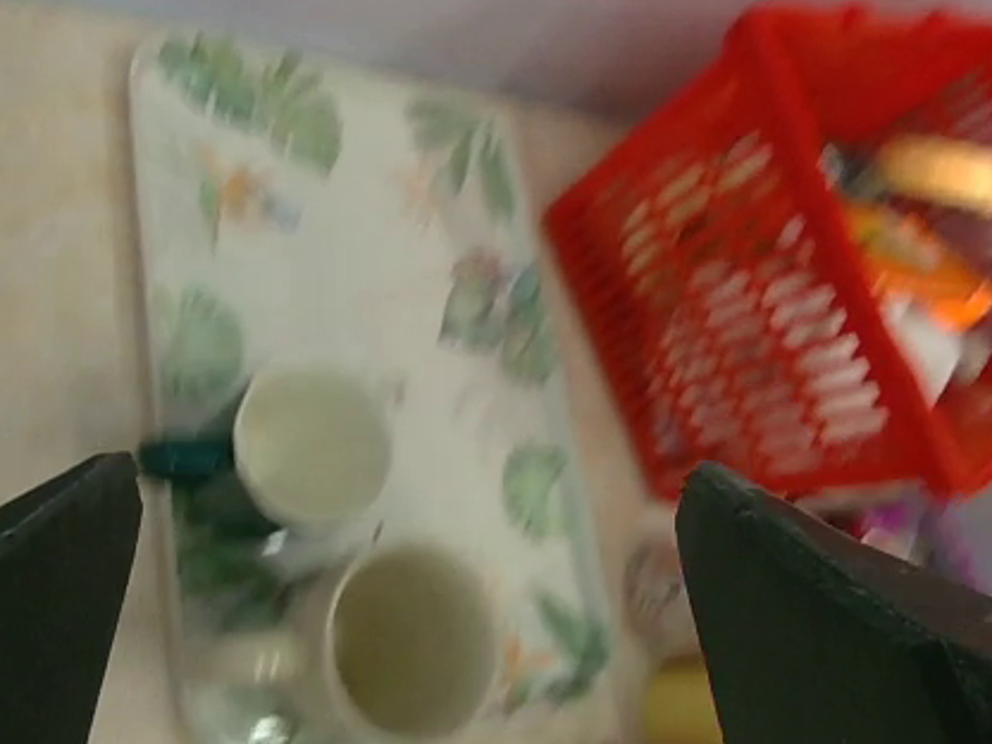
Q1. If the leaf-patterned tray at <332, 211> had to be moved to sit on the centre marker, should it go right or left?
A1. right

Q2. Which side of the image, right or left, is farther from the mug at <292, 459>?
A2. right

Q3. Looking at a transparency of this image from its reverse side, is the leaf-patterned tray at <332, 211> to the right or left?
A3. right

